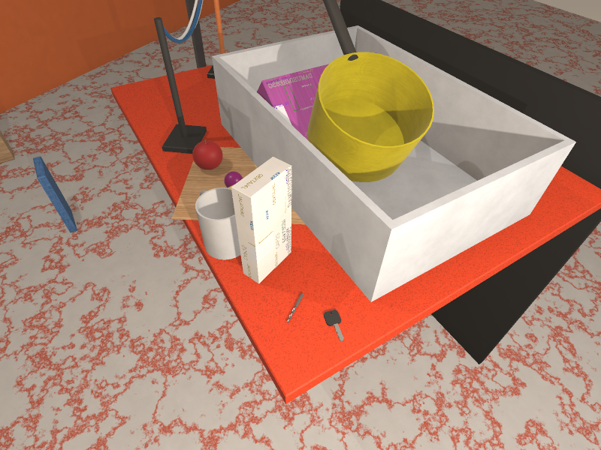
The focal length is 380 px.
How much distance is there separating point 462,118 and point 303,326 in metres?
0.549

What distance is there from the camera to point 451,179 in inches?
32.58

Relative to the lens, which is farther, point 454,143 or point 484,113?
point 454,143

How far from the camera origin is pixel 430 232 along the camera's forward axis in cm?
56.0

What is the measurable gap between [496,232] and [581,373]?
3.413 ft

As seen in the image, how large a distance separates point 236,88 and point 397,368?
1089mm

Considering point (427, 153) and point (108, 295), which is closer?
point (427, 153)

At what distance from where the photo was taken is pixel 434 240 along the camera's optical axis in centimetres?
58.9

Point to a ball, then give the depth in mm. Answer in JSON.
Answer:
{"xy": [232, 178], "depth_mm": 764}

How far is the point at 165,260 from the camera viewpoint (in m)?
1.678

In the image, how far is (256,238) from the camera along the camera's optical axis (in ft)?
1.824

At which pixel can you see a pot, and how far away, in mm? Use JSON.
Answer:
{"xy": [367, 109], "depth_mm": 769}

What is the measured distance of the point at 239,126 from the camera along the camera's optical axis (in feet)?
2.799

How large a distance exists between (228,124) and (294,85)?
20.6 centimetres

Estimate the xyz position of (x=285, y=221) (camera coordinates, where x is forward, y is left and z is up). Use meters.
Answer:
(0.606, 0.024, 0.005)

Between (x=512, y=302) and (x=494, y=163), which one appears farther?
(x=512, y=302)

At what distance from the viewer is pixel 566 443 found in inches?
47.68

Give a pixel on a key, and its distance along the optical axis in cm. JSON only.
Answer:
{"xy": [333, 322], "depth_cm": 58.3}

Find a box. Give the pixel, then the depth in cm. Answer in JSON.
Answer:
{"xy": [264, 217], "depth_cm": 54.6}

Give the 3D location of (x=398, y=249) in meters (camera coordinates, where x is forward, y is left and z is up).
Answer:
(0.540, -0.138, -0.034)

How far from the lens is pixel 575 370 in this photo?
4.519 feet
